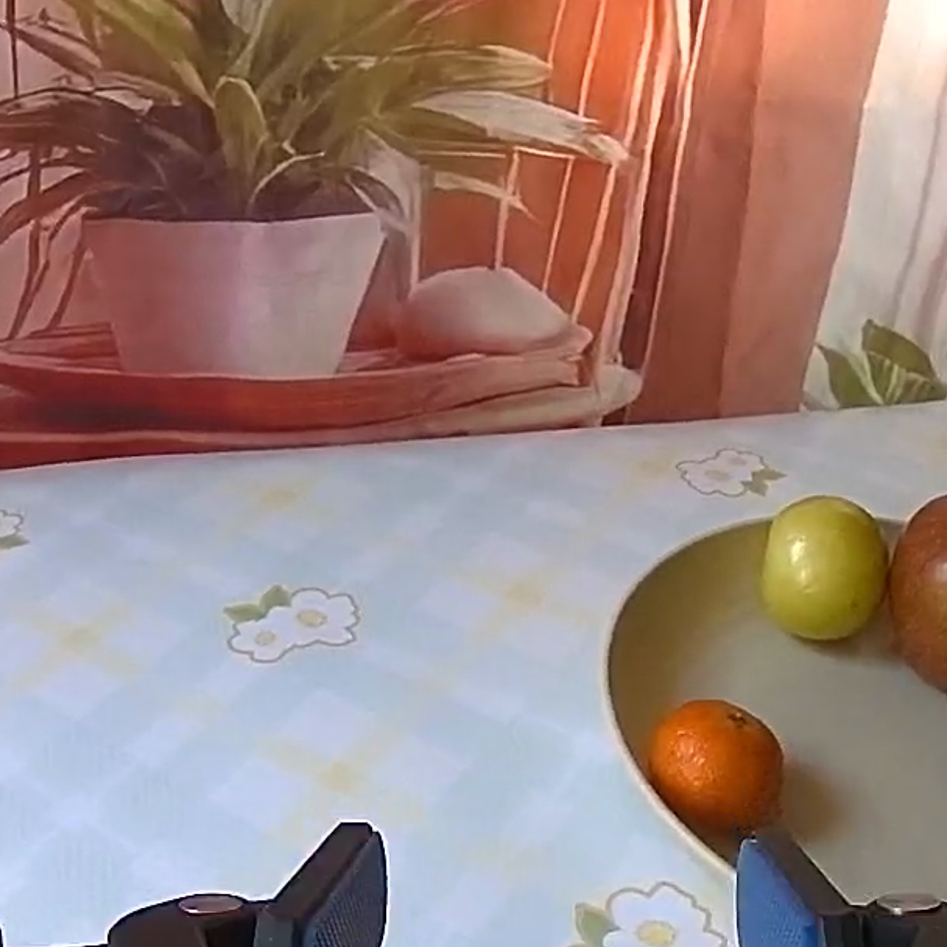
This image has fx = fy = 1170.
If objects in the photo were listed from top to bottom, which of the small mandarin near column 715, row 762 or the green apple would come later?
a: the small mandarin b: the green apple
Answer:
a
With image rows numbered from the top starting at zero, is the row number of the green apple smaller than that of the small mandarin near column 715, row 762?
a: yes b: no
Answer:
a
